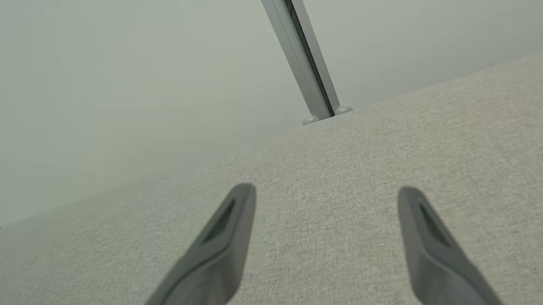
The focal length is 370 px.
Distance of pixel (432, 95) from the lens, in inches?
14.8
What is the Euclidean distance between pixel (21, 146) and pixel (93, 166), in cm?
16.8
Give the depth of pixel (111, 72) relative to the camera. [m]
0.783
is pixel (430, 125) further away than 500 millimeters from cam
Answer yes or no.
No
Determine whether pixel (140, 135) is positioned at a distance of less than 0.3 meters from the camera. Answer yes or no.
No
